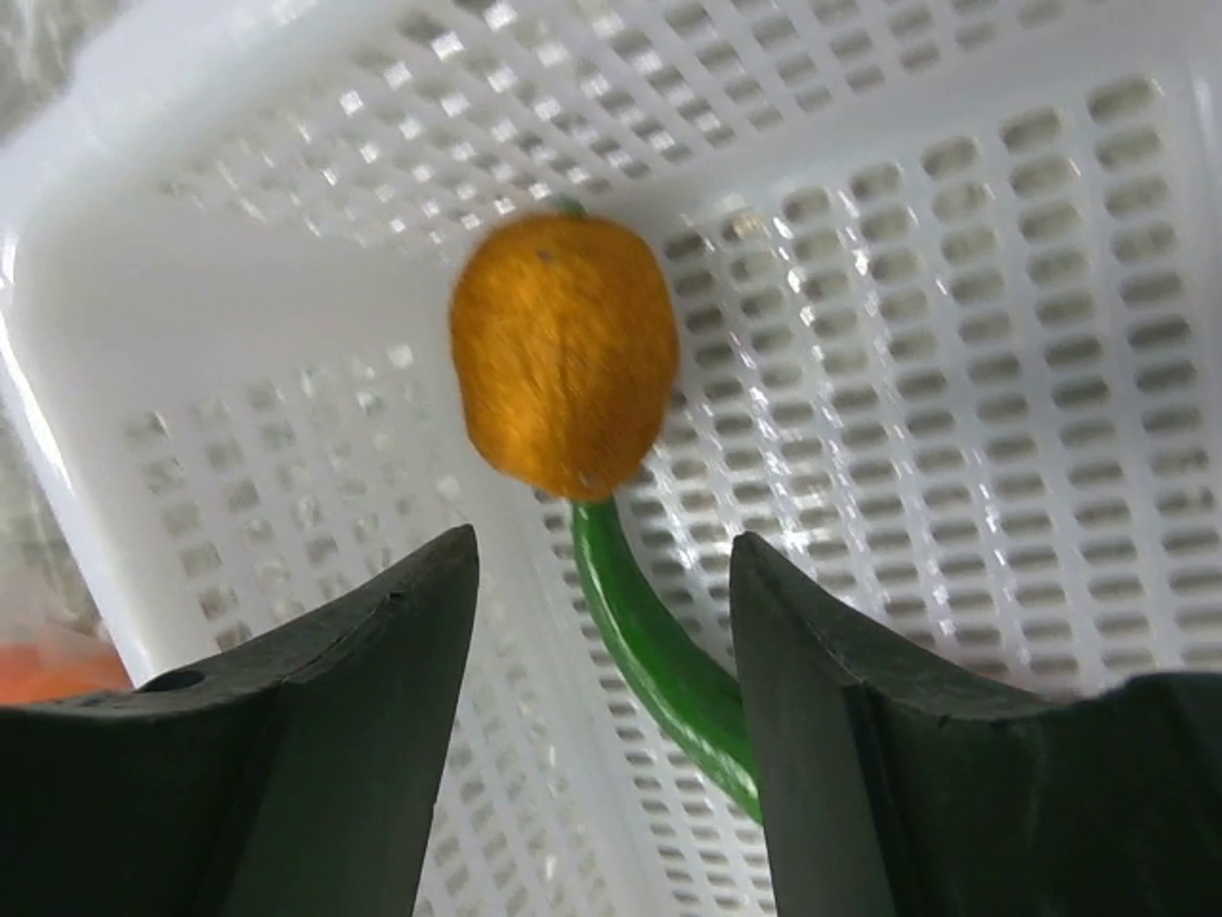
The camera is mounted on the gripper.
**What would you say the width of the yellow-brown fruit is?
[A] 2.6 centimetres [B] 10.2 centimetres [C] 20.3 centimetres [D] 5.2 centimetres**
D

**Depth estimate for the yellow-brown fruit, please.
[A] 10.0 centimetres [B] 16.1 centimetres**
B

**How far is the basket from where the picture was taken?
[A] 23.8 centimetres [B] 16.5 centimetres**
B

